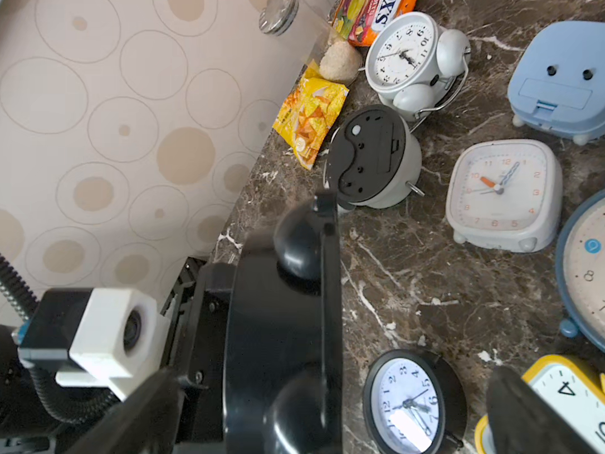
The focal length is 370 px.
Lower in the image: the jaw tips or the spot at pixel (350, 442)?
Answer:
The spot at pixel (350, 442) is lower in the image.
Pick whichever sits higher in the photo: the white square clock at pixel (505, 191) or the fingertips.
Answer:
The white square clock at pixel (505, 191) is higher in the photo.
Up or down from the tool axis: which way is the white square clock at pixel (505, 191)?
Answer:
Go down.
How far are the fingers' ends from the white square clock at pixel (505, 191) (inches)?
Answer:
11.4 inches from the fingertips.
